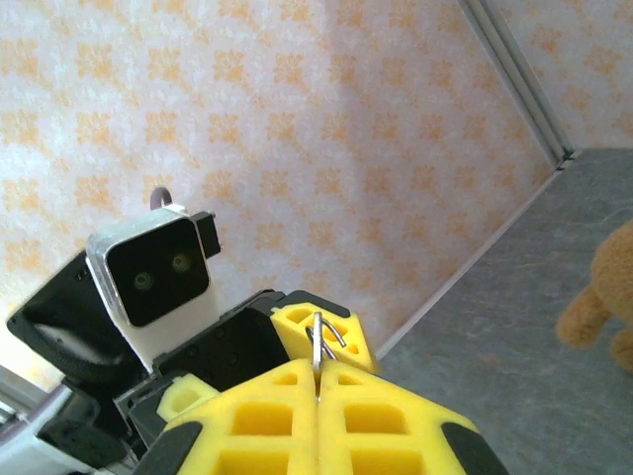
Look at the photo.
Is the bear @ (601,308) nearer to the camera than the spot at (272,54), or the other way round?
Pretty sure it's the bear @ (601,308).
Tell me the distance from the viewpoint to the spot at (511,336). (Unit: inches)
The depth is 21.3 inches.
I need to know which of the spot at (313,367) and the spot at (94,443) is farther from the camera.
That's the spot at (94,443).
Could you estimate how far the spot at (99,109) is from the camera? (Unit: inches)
Close to 22.2 inches.
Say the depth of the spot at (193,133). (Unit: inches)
The camera is 23.9 inches from the spot at (193,133).
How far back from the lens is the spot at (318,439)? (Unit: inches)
About 2.4 inches from the camera.
